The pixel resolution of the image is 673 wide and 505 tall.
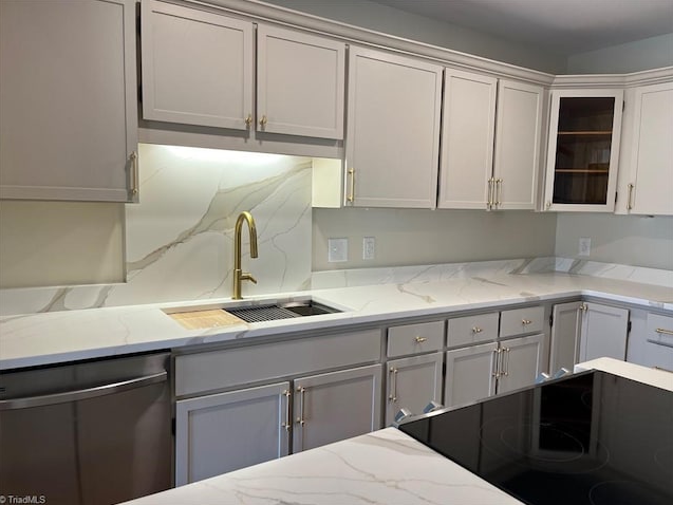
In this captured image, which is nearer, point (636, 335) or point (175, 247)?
point (175, 247)

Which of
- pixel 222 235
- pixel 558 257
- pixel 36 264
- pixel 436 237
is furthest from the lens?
pixel 558 257

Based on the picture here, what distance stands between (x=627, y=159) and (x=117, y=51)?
2858 millimetres

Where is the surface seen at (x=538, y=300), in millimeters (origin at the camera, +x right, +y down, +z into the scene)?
(1101, 262, 2737)

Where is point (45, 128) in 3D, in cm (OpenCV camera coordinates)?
(-99, -42, 171)

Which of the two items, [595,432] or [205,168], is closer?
[595,432]

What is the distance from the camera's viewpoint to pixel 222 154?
7.62ft

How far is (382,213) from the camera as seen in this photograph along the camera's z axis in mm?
2934

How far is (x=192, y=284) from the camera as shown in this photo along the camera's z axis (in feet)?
7.58

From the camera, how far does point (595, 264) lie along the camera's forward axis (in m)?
3.56

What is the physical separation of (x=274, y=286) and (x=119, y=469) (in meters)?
1.12

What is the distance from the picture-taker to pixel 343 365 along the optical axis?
2.11 m

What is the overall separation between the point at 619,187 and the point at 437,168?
4.18 ft

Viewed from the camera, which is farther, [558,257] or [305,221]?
[558,257]

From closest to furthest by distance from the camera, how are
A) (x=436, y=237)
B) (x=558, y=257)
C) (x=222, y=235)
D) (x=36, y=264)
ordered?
(x=36, y=264) < (x=222, y=235) < (x=436, y=237) < (x=558, y=257)

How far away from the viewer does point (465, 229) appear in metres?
3.31

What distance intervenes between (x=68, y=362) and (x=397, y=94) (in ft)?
6.07

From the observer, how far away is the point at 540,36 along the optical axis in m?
3.26

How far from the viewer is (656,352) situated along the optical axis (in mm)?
2660

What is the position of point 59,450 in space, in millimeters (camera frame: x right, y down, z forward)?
(-847, 606, 1534)

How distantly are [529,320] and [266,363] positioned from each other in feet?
5.08

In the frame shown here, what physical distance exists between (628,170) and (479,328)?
1484mm

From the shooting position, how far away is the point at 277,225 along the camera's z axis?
252cm
